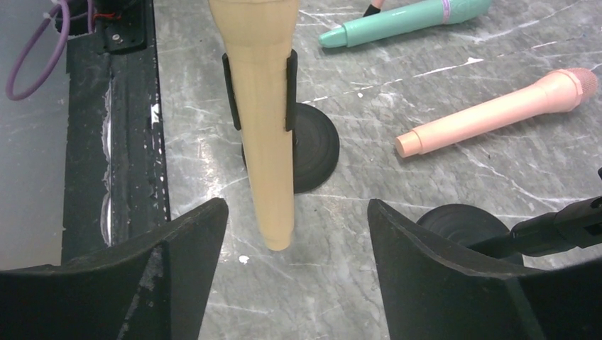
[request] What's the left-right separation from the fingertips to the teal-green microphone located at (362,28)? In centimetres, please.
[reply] Should be 7.8 cm right.
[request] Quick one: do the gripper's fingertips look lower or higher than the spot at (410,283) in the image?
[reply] In the image, the gripper's fingertips appear higher than the spot at (410,283).
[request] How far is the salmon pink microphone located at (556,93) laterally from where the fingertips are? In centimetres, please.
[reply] Looks like 28.3 cm right.
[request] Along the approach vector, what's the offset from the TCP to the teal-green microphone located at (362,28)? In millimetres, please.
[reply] About 320 mm, forward only.
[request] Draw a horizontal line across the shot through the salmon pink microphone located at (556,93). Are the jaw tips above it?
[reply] No.
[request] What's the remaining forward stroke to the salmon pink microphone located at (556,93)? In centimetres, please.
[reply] Roughly 20.1 cm ahead of the tips.
